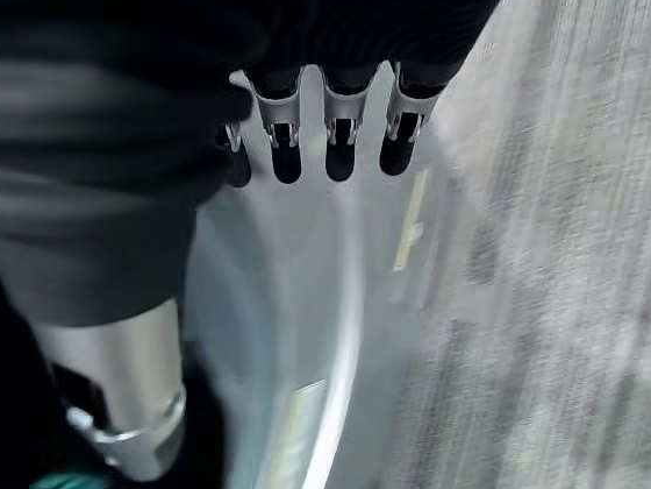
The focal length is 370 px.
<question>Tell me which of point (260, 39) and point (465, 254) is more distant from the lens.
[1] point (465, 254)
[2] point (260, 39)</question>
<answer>[1]</answer>
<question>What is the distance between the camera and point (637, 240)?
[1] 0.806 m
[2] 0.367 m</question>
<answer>[2]</answer>
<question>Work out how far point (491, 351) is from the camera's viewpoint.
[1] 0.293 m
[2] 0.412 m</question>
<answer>[2]</answer>
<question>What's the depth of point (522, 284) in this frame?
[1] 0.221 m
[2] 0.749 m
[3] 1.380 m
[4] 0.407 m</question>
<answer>[4]</answer>
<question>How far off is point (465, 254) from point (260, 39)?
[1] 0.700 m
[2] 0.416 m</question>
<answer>[2]</answer>
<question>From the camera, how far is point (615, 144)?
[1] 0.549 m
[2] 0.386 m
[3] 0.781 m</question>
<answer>[2]</answer>
